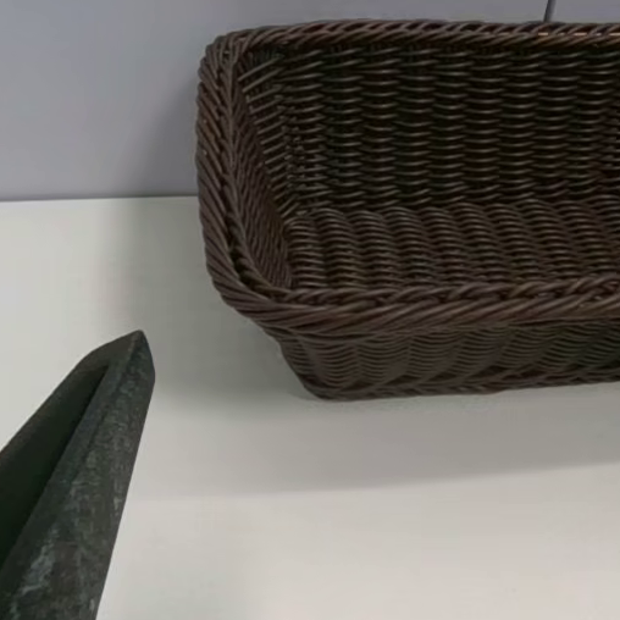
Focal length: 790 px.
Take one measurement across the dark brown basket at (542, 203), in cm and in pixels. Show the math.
Actual span ≈ 19.1 cm
Edges: (545, 24), (562, 382)
Span in pixels = √((562 - 545)² + (382 - 24)²) = 358 px
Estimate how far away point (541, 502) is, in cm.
35.3
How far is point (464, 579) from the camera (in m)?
0.328
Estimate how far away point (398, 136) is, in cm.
43.6
